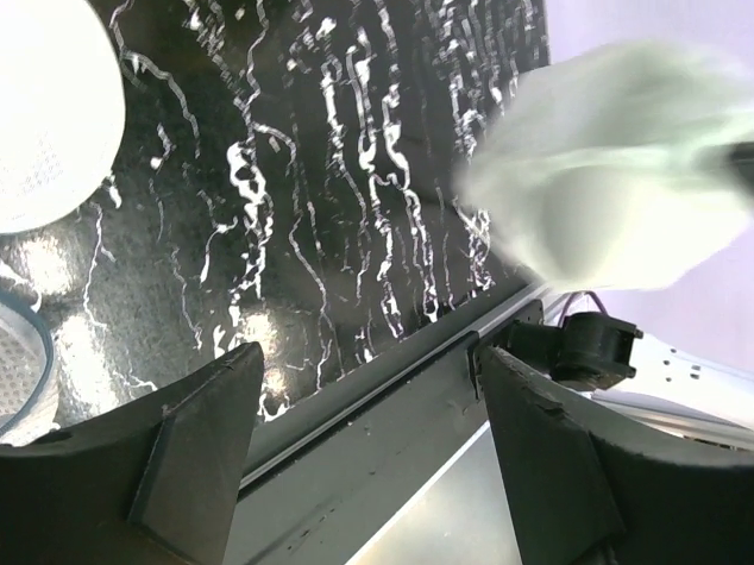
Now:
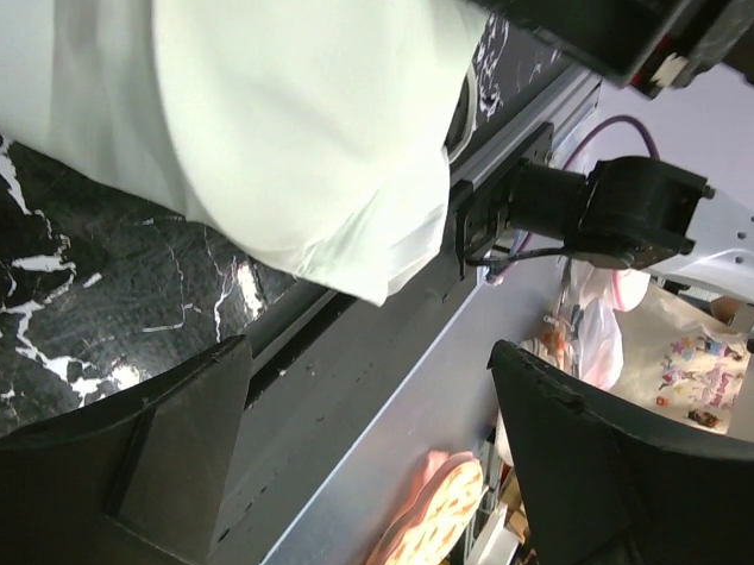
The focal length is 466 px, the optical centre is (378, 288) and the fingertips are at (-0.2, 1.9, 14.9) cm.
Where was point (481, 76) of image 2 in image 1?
[474, 265]
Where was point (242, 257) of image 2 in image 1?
[334, 340]
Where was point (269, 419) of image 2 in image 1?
[337, 458]
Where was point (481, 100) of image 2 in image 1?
[476, 279]
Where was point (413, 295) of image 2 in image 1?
[437, 402]
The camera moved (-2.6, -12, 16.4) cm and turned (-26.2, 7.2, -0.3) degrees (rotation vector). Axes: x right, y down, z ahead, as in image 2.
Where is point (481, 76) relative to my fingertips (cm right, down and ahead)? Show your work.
Same point in image 1: (474, 265)
Lens distortion: small
Corrected for the turn = (474, 265) rotated by (26.2, -7.2, 0.3) degrees = (423, 32)
Shift in x = 423 - 481 = -58 px
Pixels from centre = 423 - 378 = 45 px
Depth = (focal length * move right - pixels from centre * move ahead) / shift = (466 * (-2.6) - 45 * 16.4) / (-58) = (-1211.6 - 738) / (-58) = -1949.6 / (-58) = 33.6 cm
Right of the camera: about 7.5 cm
Down from the camera: about -15.5 cm
From the fingertips = (right, down, depth) - fingertips = (7.5, -15.5, 33.6) - (-0.2, 1.9, 14.9) = (7.7, -17.4, 18.7) cm
Is that point where the fingertips would close? no
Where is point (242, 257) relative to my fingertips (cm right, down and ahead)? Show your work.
Same point in image 1: (334, 340)
Lens distortion: small
Corrected for the turn = (334, 340) rotated by (26.2, -7.2, 0.3) degrees = (269, 118)
Shift in y = 118 - 257 = -139 px
Pixels from centre = 118 - 288 = -170 px
Depth = (focal length * move down - pixels from centre * move ahead) / shift = (466 * (-12) - (-170) * 16.4) / (-139) = (-5592 - (-2788)) / (-139) = -2804 / (-139) = 20.2 cm
Right of the camera = (x - centre x) * depth / focal length = (242 - 378) * 20.2 / 466 = -5.9 cm
Down from the camera = (y - centre y) * depth / focal length = (257 - 288) * 20.2 / 466 = -1.3 cm
From the fingertips = (right, down, depth) - fingertips = (-5.9, -1.3, 20.2) - (-0.2, 1.9, 14.9) = (-5.7, -3.2, 5.3) cm
Is that point where the fingertips would close? no
